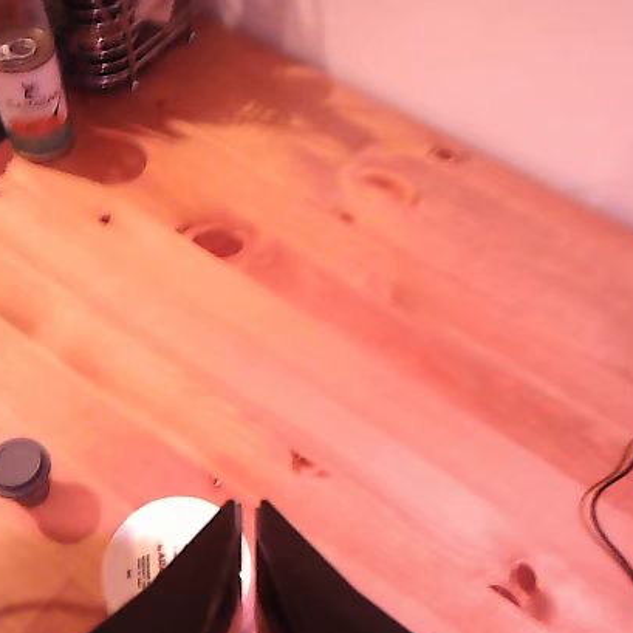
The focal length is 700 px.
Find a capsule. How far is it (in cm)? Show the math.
Location: (19, 466)
Opposite edges: (17, 438), (17, 502)
Apparent size = 502 - 438 = 64 px
Actual size ≈ 3.6 cm
Depth = focal length · actual size / apparent size = 700 · 3.6 / 64 = 39.4 cm
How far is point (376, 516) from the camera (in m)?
0.429
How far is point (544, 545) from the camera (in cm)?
42.1
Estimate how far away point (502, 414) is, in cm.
46.6
